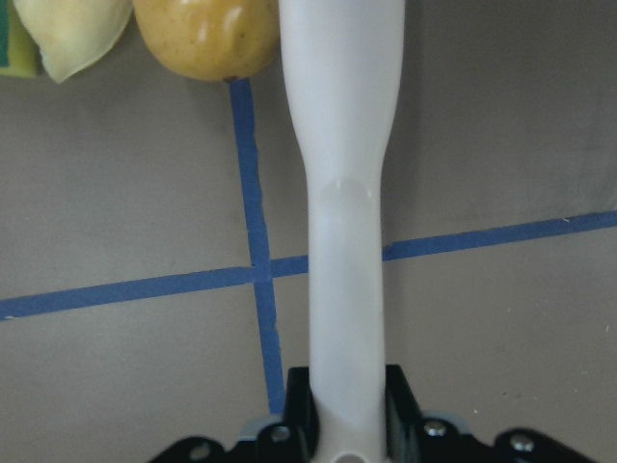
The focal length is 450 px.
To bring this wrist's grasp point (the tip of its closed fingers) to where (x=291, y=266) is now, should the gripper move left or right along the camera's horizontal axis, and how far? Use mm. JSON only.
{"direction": "left", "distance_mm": 22}

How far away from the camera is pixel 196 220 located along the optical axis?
0.22 m

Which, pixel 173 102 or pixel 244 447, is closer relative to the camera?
pixel 244 447

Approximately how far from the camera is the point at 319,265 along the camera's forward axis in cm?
14.4

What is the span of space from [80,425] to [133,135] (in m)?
0.15

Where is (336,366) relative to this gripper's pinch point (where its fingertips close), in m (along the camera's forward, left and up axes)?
(-0.022, 0.004, 0.017)

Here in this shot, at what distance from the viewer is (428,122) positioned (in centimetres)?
22.5

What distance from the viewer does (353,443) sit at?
136 mm

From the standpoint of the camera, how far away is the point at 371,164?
145mm

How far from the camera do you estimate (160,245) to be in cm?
21.5

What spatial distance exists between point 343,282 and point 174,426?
15.8cm

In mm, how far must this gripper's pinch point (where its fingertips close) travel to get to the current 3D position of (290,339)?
84

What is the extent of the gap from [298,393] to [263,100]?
132mm

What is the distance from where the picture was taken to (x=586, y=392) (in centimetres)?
29.2

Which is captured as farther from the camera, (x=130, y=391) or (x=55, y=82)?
(x=130, y=391)

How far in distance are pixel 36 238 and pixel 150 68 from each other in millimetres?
93

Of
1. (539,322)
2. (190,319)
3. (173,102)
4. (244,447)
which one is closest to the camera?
(244,447)

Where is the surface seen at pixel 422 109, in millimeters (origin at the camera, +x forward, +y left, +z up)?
(223, -56, 62)

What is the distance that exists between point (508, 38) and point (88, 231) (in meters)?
0.22

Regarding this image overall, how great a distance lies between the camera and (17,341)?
8.42 inches

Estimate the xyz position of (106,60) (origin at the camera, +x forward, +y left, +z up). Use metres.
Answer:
(0.191, 0.087, 0.074)

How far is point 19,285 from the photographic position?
208mm

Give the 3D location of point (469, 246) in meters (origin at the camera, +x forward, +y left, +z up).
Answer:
(0.248, -0.088, -0.007)

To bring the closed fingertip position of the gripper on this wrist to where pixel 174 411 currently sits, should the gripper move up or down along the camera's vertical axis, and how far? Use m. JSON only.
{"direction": "down", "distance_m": 0.037}

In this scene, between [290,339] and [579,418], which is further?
[579,418]

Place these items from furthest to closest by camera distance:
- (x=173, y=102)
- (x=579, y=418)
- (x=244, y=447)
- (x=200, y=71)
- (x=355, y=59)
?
1. (x=579, y=418)
2. (x=173, y=102)
3. (x=200, y=71)
4. (x=355, y=59)
5. (x=244, y=447)
